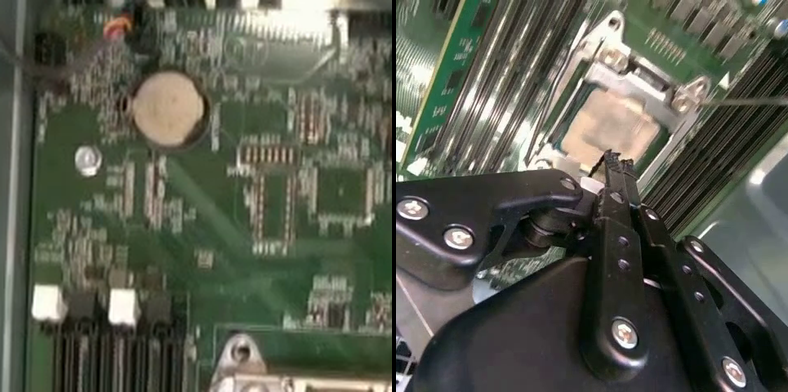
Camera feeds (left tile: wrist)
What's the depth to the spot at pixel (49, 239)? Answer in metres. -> Measured from the camera, the spot at pixel (49, 239) is 0.206 metres away.
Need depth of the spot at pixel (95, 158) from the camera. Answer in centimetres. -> From the lens, the spot at pixel (95, 158) is about 20.3 centimetres away.
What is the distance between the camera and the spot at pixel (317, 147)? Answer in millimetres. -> The spot at pixel (317, 147) sits 192 millimetres from the camera.
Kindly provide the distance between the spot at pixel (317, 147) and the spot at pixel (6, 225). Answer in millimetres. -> The estimated distance from the spot at pixel (6, 225) to the spot at pixel (317, 147) is 88 millimetres.
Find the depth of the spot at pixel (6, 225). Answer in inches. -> Looking through the camera, the spot at pixel (6, 225) is about 7.9 inches away.
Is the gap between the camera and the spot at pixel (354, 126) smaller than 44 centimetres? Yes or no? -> Yes
